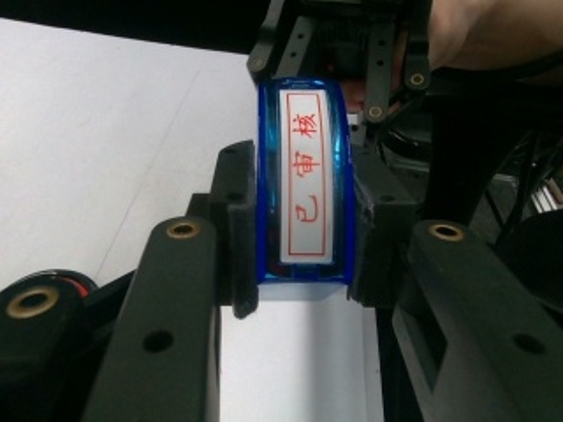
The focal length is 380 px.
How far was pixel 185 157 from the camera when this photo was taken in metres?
0.36

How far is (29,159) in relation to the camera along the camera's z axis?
333mm

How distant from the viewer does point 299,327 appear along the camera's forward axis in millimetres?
258

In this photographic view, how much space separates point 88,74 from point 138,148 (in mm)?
153

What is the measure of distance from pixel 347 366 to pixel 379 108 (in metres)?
0.17

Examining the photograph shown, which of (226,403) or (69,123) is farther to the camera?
(69,123)

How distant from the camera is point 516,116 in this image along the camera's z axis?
0.35 m

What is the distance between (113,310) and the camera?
7.3 cm

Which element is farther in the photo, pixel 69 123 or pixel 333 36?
pixel 69 123

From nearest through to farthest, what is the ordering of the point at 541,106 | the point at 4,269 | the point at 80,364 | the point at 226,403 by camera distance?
1. the point at 80,364
2. the point at 226,403
3. the point at 4,269
4. the point at 541,106

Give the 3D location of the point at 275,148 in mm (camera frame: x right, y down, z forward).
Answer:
(-2, -16, 95)

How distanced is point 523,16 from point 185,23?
46.2 centimetres

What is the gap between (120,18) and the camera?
1.902 ft

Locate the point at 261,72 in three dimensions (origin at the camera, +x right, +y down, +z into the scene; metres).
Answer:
(-0.010, -0.065, 0.179)

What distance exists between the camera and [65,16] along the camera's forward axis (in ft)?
1.91

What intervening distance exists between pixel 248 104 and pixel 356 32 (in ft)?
0.85

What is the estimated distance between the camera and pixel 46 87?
1.343ft
